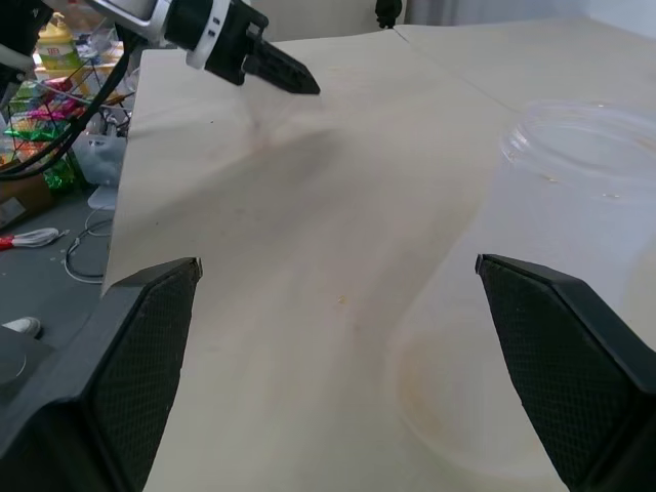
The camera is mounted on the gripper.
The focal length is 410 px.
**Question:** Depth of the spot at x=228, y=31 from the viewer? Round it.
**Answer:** 0.34 m

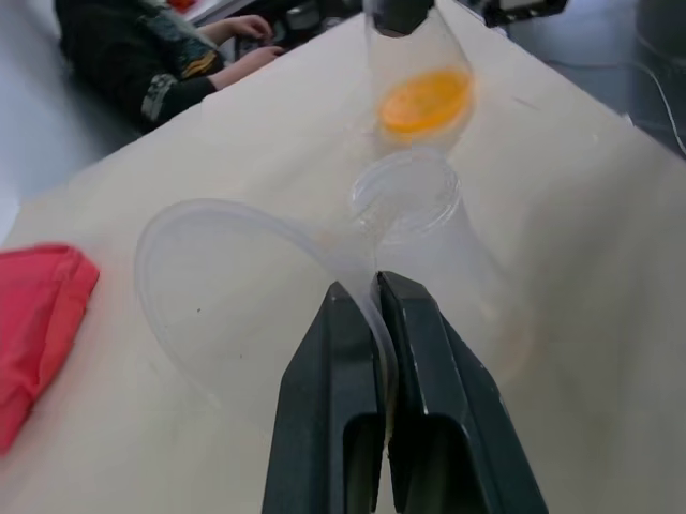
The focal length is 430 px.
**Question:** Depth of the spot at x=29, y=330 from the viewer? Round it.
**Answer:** 0.41 m

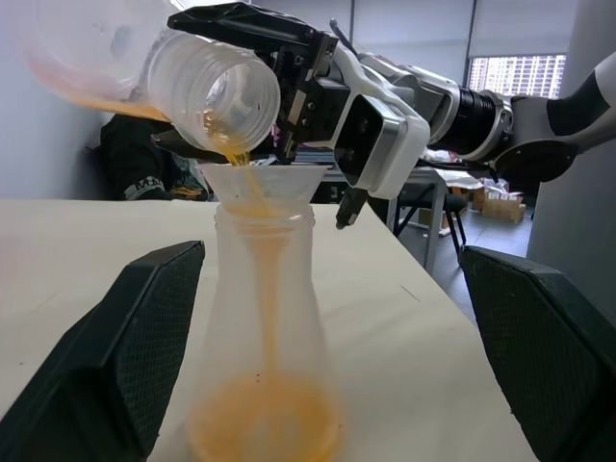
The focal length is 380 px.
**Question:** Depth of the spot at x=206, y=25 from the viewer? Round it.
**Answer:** 0.17 m

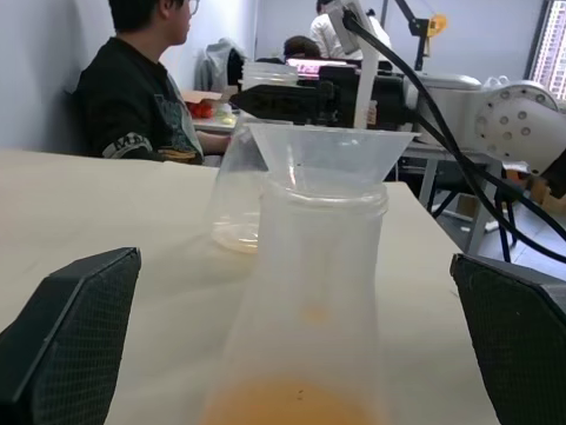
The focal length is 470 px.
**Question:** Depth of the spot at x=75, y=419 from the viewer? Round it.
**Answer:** 0.06 m

